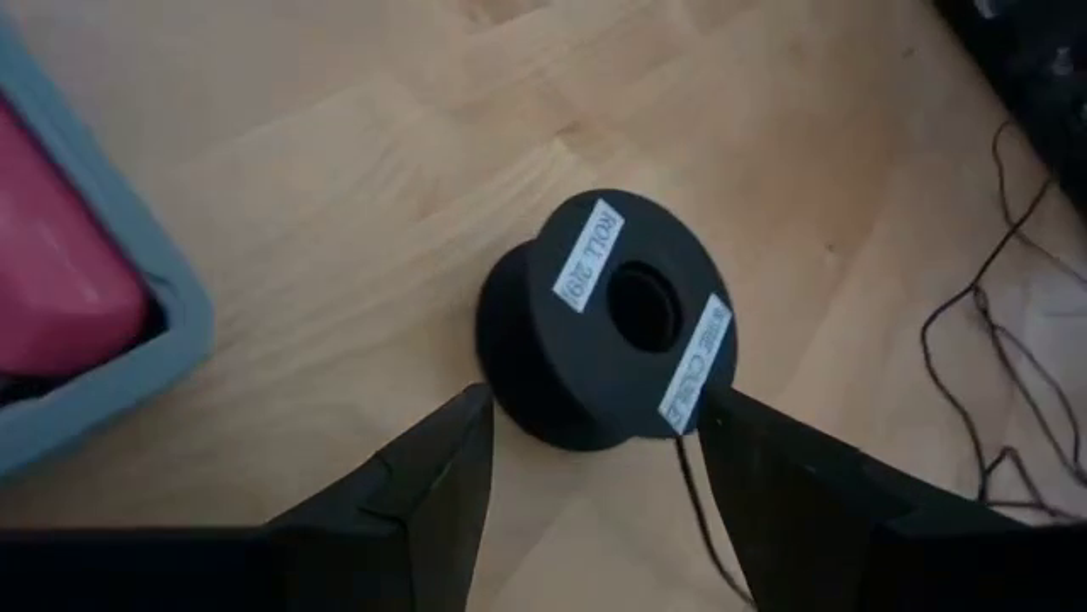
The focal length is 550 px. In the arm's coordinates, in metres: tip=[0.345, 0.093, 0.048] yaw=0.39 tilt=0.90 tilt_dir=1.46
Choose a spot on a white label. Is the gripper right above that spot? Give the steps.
White label: at (586, 260)
Where the gripper would land: (485, 445)
Error right in the picture ≈ 0.009 m
Error up in the picture ≈ 0.042 m
Picture right, in the arm's axes = (cos(yaw), sin(yaw)) = (cos(0.39), sin(0.39)) = (0.925, 0.380)
Picture up, in the arm's axes = (-sin(yaw), cos(yaw)) = (-0.380, 0.925)
Move = error right × picture right + error up × picture up = 0.009 × (0.925, 0.380) + 0.042 × (-0.380, 0.925) = (-0.008, 0.042) m
New position = tip + move = (0.345, 0.093) + (-0.008, 0.042) = (0.337, 0.135) m
Distance to move = √((-0.008)² + 0.042²) = 0.043 m
Lined up (within 0.02 m)? 0.043 ≥ 0.02, so no
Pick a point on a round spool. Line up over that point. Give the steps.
Round spool: at (605, 325)
Where the gripper would land: (485, 445)
Error right in the picture ≈ 0.013 m
Error up in the picture ≈ 0.025 m
Picture right, in the arm's axes = (cos(yaw), sin(yaw)) = (cos(0.39), sin(0.39)) = (0.925, 0.380)
Picture up, in the arm's axes = (-sin(yaw), cos(yaw)) = (-0.380, 0.925)
Move = error right × picture right + error up × picture up = 0.013 × (0.925, 0.380) + 0.025 × (-0.380, 0.925) = (0.003, 0.028) m
New position = tip + move = (0.345, 0.093) + (0.003, 0.028) = (0.348, 0.121) m
Distance to move = √(0.003² + 0.028²) = 0.028 m
Lined up already (within 0.02 m)? 0.028 ≥ 0.02, so no
